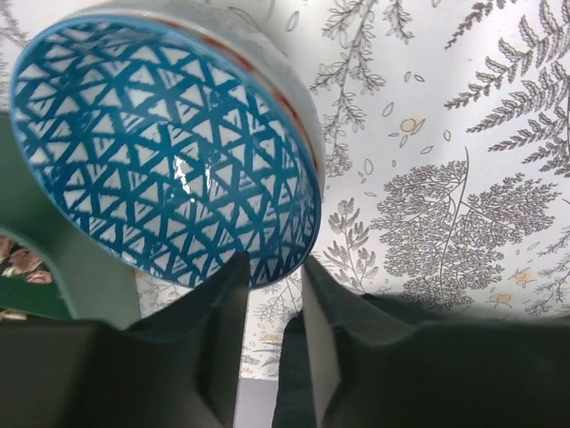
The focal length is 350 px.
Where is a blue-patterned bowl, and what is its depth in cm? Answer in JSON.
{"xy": [170, 144], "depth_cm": 17.1}
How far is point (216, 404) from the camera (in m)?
0.074
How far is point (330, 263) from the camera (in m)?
0.267
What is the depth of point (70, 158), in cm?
14.9
